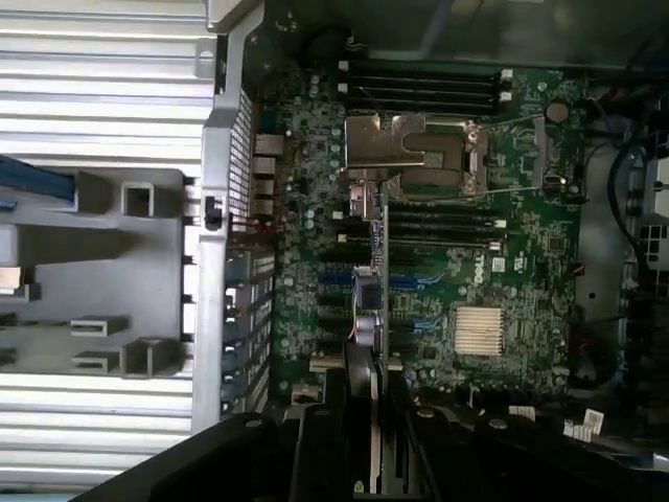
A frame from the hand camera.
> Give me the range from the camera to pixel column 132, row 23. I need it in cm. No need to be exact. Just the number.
40
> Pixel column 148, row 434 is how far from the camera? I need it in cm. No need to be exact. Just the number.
42
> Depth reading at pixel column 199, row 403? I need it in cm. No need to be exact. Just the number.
24
